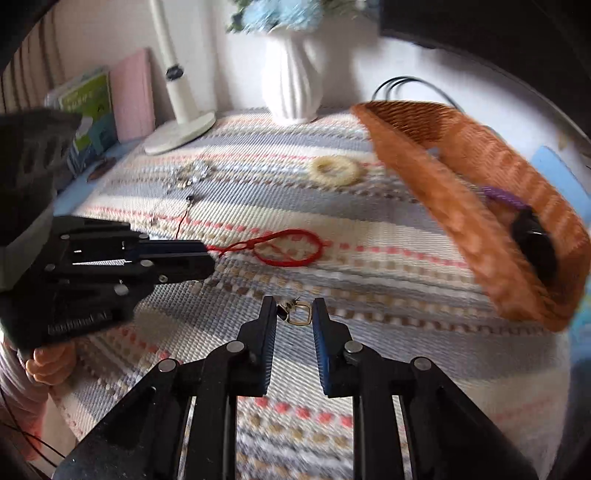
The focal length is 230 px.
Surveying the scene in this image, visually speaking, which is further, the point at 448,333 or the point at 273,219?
the point at 273,219

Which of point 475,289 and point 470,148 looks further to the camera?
point 470,148

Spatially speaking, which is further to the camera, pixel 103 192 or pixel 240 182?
pixel 103 192

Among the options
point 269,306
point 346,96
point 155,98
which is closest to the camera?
point 269,306

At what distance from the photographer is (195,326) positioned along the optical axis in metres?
0.15

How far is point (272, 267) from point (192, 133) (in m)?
0.32

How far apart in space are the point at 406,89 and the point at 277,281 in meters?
0.41

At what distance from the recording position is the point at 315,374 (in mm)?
122

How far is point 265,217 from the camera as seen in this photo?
0.682 ft

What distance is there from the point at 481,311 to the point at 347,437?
0.438 feet

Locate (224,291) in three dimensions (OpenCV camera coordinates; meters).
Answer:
(-0.053, 0.034, 0.163)

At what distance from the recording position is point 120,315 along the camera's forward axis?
80 millimetres

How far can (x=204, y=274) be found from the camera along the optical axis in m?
0.14

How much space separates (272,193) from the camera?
0.751 ft

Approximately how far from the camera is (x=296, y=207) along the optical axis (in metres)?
0.21

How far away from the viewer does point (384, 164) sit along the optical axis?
0.778 ft

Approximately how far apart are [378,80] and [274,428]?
0.49 metres

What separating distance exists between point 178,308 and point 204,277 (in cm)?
4.1

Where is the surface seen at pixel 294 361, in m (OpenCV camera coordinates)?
(0.000, 0.071, 0.128)

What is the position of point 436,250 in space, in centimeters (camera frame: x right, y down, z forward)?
(12.0, 0.4, 16.6)

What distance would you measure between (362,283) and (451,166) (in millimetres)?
199

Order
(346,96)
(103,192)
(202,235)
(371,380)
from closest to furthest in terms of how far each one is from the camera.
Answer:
(371,380), (202,235), (103,192), (346,96)

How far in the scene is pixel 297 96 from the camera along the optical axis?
285 millimetres
